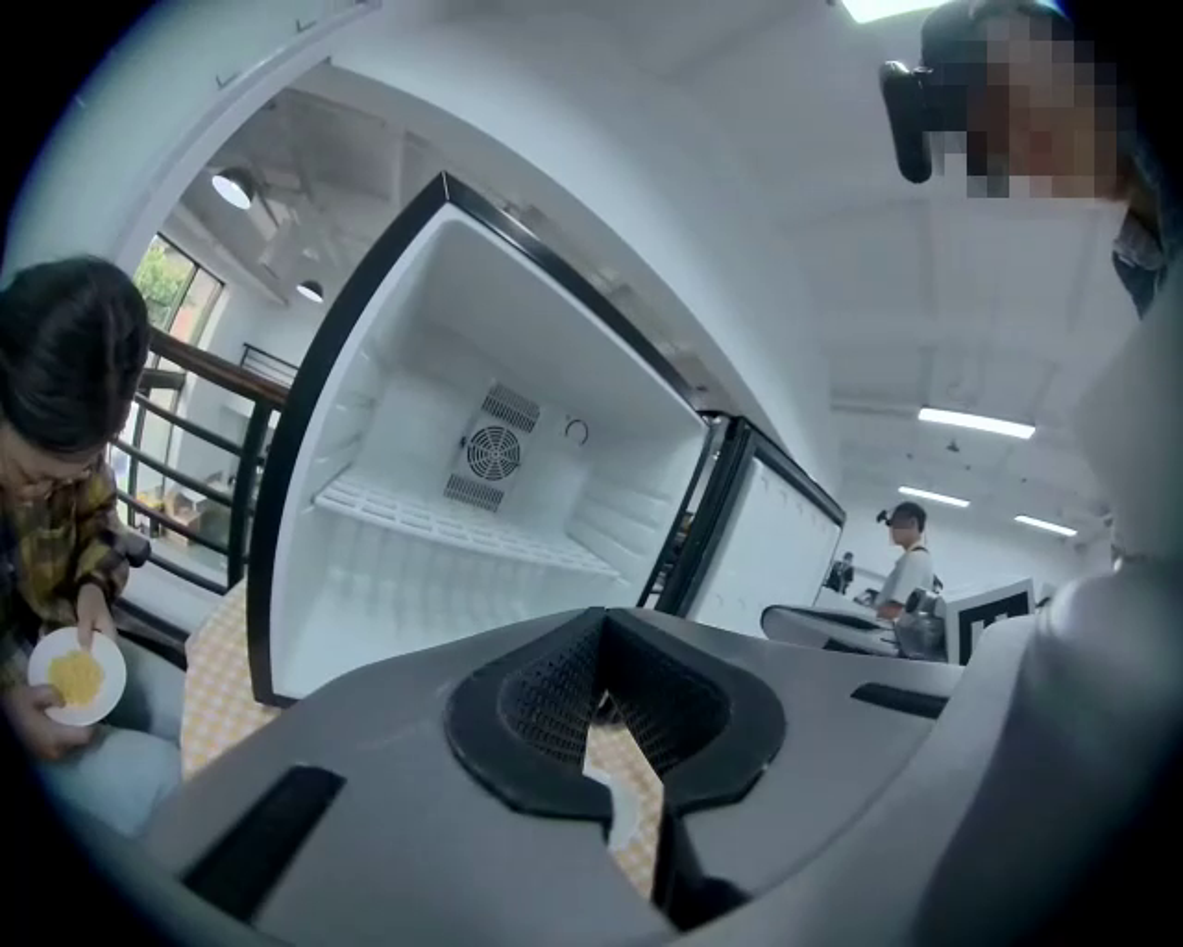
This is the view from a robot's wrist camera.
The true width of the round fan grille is 8 centimeters.
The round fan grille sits 40 centimeters from the camera.
